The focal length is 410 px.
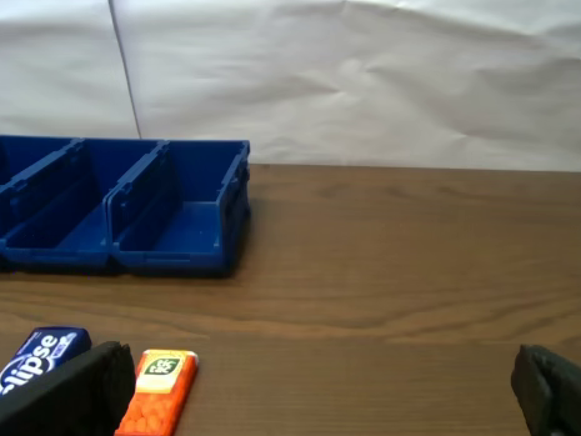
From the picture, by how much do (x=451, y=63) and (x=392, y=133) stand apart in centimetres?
11.8

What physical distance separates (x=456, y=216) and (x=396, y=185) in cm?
10.0

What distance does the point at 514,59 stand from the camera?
19.82 inches

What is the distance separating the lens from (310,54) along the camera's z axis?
532mm

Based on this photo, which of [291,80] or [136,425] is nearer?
[136,425]

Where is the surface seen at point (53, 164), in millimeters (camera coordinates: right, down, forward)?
(-240, -55, 438)

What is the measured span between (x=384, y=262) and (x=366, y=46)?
0.288m

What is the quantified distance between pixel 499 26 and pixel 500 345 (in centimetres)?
39.6

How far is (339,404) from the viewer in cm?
27.2

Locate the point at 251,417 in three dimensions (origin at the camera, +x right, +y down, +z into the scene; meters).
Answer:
(-0.025, 0.130, 0.267)

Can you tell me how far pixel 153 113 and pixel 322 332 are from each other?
0.420 m

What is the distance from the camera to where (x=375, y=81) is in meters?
0.540

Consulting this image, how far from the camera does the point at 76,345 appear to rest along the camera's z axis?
0.302 metres

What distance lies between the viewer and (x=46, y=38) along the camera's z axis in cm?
55.7

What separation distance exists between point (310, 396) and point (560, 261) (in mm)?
299

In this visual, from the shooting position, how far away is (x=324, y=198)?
0.526m

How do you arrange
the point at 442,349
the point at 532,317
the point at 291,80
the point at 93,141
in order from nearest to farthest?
the point at 442,349
the point at 532,317
the point at 93,141
the point at 291,80

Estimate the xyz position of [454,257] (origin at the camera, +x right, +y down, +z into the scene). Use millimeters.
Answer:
(169, 41, 407)

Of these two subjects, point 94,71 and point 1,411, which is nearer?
point 1,411

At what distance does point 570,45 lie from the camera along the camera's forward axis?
1.601 ft

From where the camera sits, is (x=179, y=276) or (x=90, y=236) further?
(x=90, y=236)

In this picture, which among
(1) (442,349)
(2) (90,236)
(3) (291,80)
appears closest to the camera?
(1) (442,349)

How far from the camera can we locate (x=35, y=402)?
0.069m
